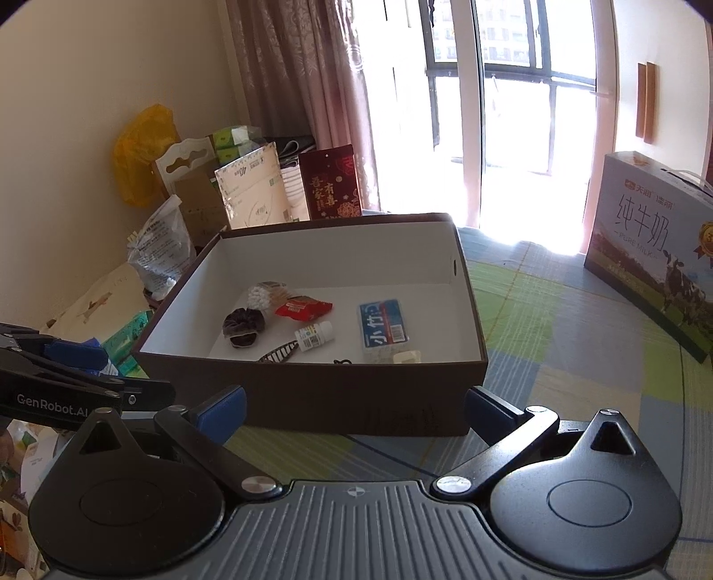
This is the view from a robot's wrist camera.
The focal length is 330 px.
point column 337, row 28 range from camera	1.097 m
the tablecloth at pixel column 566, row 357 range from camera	0.355 m
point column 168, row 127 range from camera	1.223 m
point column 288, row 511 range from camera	0.050 m
